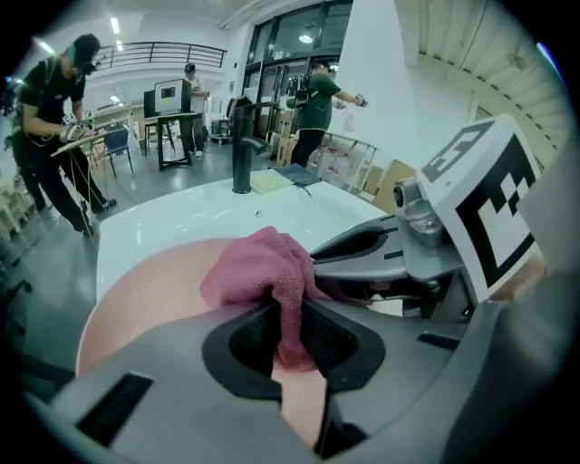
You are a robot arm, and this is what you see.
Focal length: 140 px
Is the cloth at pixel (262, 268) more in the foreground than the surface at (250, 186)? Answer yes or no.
yes
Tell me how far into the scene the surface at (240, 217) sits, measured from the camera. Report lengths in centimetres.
The camera is 27.6 cm from the surface at (240, 217).
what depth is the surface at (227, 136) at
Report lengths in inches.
Maybe 134.5 in.
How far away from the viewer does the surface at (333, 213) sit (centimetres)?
Approximately 35.2 cm.
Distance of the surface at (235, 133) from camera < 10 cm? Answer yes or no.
no
